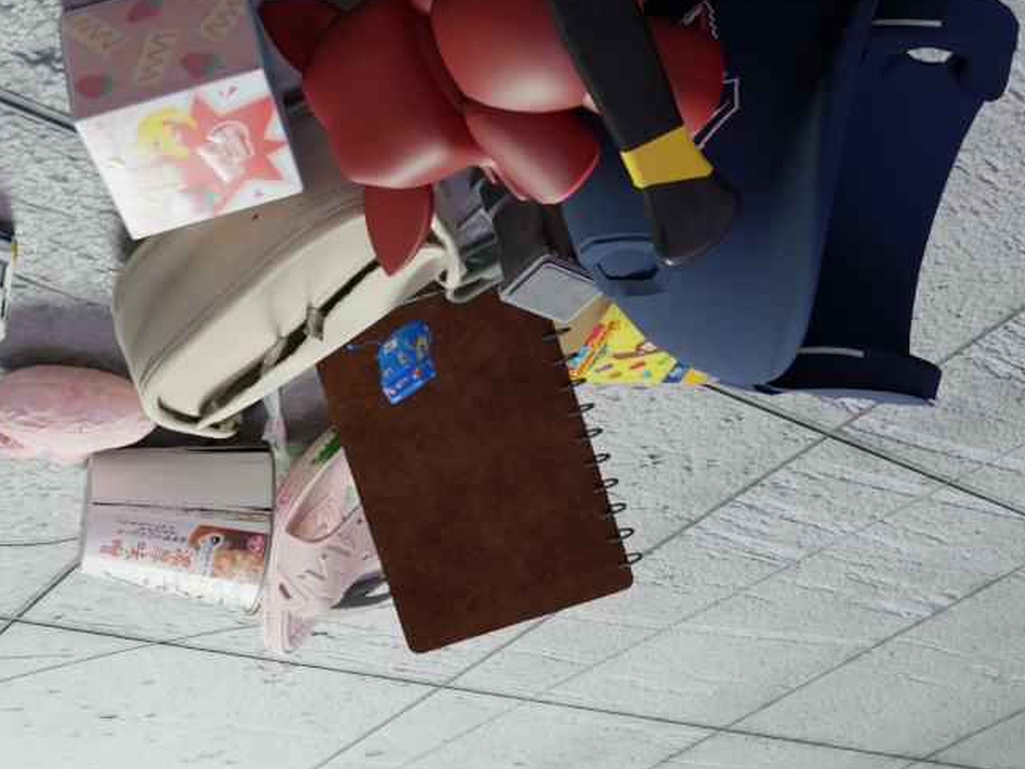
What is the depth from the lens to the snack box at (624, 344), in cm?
101.2
